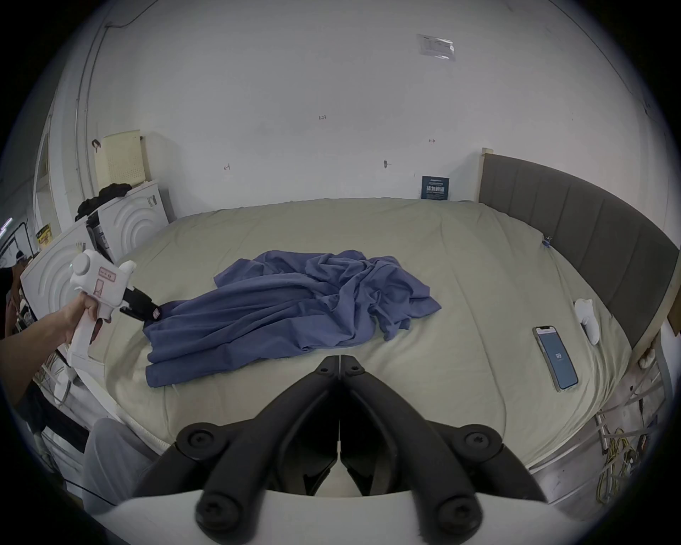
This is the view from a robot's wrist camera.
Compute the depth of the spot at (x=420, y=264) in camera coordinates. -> Close to 0.461 m.
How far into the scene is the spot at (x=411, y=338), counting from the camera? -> I'd estimate 0.299 m.
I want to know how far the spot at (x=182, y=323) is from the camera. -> Roughly 0.309 m.
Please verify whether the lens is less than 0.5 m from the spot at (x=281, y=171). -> nope
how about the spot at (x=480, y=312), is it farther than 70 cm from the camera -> nope
